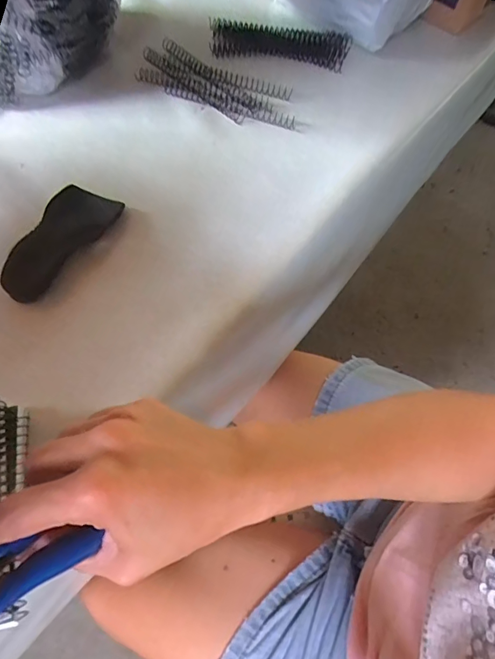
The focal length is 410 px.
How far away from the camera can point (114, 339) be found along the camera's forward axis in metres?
0.321

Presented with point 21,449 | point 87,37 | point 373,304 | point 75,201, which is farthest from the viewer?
point 373,304

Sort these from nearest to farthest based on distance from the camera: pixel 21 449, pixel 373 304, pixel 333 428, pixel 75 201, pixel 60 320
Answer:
pixel 333 428
pixel 21 449
pixel 60 320
pixel 75 201
pixel 373 304

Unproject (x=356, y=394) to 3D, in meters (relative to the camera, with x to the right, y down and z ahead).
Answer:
(0.120, 0.071, 0.452)

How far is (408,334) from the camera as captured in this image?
3.845 feet

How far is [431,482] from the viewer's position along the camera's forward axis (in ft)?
0.785

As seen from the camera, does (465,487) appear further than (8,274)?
No

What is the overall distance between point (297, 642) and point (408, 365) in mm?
940

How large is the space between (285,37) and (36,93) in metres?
0.272

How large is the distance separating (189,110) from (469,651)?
0.487 meters

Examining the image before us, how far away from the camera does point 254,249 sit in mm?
360

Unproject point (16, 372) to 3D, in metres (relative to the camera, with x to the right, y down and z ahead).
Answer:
(-0.171, 0.032, 0.307)

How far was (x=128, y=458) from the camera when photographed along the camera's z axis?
17.9cm

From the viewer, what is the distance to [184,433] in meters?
0.207

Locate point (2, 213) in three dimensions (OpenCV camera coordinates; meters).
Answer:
(-0.221, -0.105, 0.374)

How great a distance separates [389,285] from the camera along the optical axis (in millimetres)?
1220

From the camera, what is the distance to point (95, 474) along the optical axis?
0.557ft

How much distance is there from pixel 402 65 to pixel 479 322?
37.22 inches

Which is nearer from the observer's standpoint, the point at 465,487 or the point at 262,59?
the point at 465,487

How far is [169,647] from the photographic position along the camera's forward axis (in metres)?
0.391

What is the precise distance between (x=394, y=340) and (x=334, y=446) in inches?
39.38

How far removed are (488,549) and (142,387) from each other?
0.782ft
